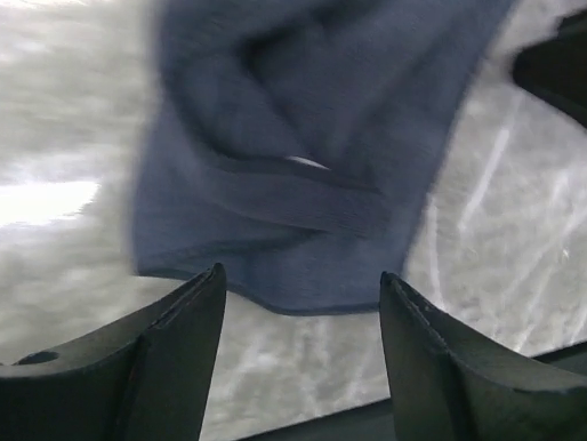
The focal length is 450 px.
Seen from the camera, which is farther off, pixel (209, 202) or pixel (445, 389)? Pixel (209, 202).
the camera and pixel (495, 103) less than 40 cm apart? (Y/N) Y.
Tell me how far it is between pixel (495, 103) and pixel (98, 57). About 18.1 cm.
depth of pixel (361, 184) About 19.0 cm.
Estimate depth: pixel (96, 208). About 18.9 cm.
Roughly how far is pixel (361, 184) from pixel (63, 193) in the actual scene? About 12.2 cm.
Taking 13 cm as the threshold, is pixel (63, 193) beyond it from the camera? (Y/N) Y.
